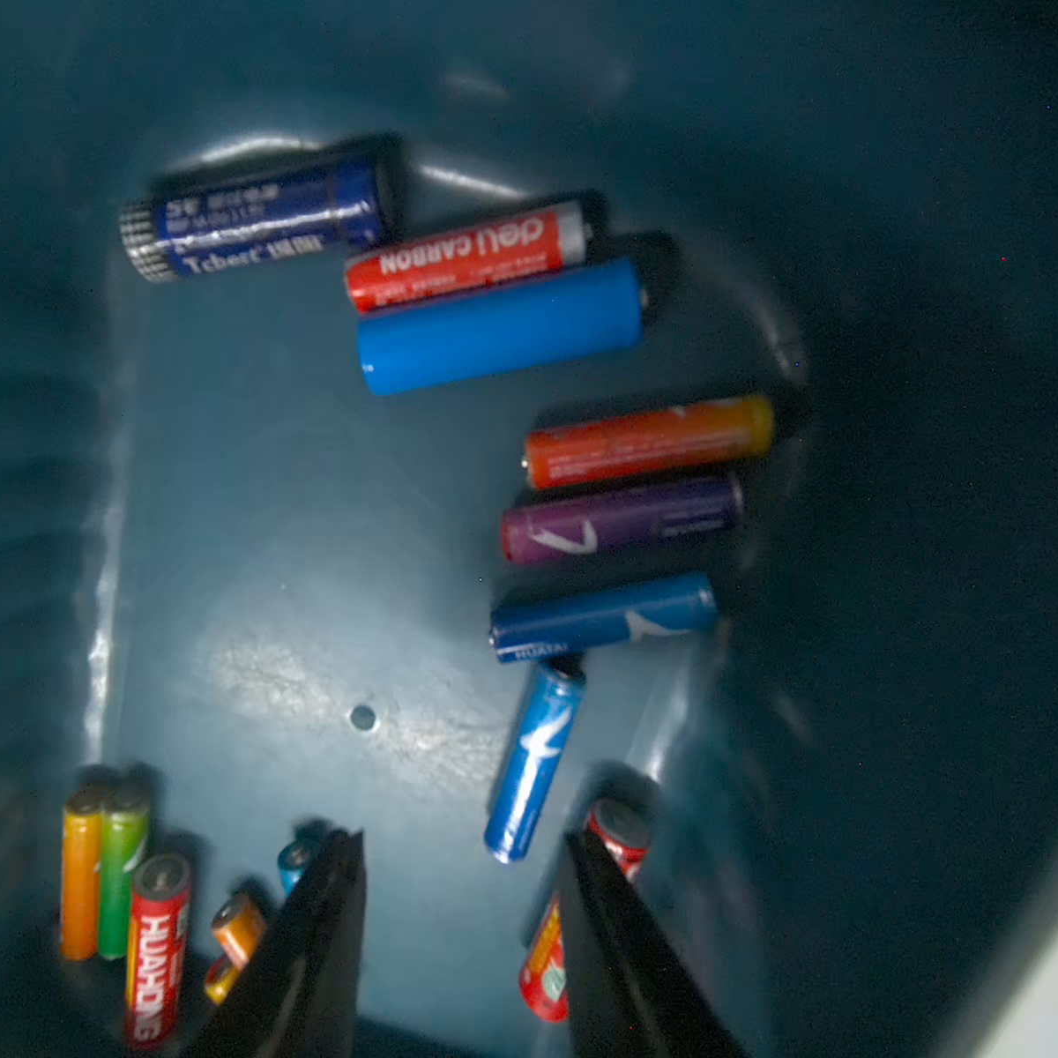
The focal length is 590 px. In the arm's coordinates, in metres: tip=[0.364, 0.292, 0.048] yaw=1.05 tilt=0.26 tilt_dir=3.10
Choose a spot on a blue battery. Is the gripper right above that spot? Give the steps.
Blue battery: at (532, 758)
Where the gripper would land: (471, 732)
Offset right in the image: about 0.014 m
Offset up in the image: about -0.001 m
Image right, in the arm's axes = (cos(yaw), sin(yaw)) = (cos(1.05), sin(1.05)) = (0.498, 0.867)
Image up, in the arm's axes = (-sin(yaw), cos(yaw)) = (-0.867, 0.498)
Move = offset right * image right + offset up * image up = 0.014 * (0.498, 0.867) + (-0.001) * (-0.867, 0.498) = (0.008, 0.012) m
New position = tip + move = (0.364, 0.292) + (0.008, 0.012) = (0.372, 0.304) m
Distance to move = sqrt(0.008^2 + 0.012^2) = 0.014 m
Lined up (within 0.02 m)? 0.014 < 0.02, so yes
